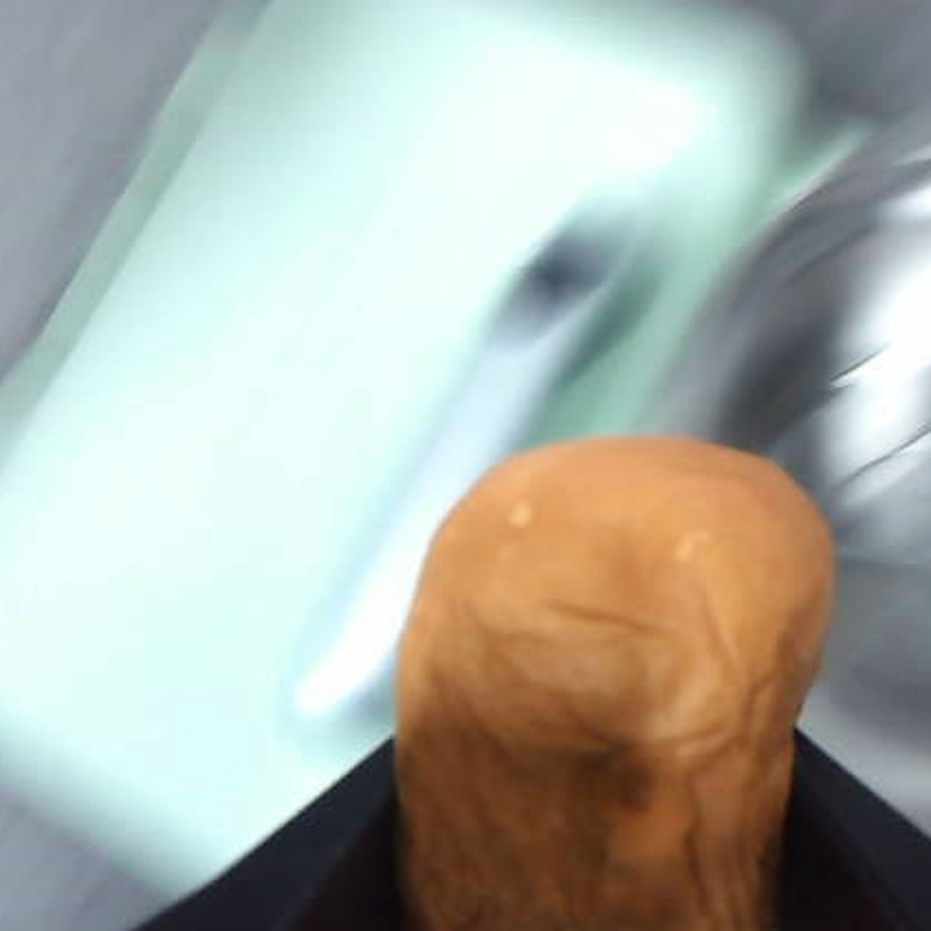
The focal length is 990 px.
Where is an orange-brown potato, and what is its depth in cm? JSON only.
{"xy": [612, 643], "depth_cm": 9.0}
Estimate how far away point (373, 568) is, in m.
0.231
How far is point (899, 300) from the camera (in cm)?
22.5
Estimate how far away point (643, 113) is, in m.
0.268
